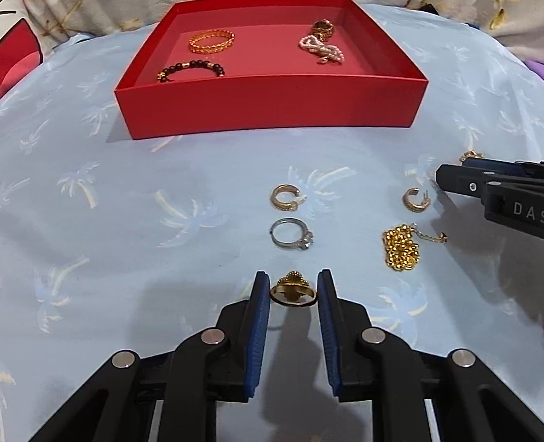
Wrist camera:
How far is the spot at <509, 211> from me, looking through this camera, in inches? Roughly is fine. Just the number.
4
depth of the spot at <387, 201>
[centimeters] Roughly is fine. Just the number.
18
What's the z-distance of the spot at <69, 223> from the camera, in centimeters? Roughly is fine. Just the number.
17
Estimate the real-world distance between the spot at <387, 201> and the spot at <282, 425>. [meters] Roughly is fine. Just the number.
0.14
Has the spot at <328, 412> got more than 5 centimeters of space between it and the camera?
Yes
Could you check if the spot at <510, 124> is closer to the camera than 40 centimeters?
Yes
